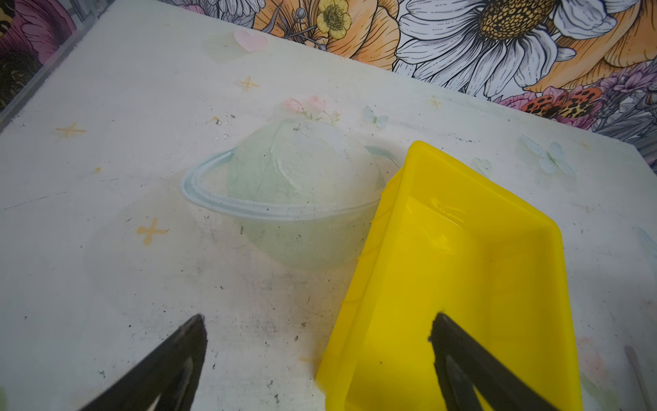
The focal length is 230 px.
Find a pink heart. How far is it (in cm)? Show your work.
Pixel: (252, 41)
Opposite edges: (235, 38), (265, 45)
Apparent size = sqrt((265 - 235)^2 + (45 - 38)^2) = 31 px
True size ≈ 4.8 cm
Distance from the camera = focal length * true size / apparent size = 230 * 4.8 / 31 = 35.6 cm
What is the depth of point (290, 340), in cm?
20.5
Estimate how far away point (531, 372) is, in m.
0.204
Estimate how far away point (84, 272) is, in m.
0.192
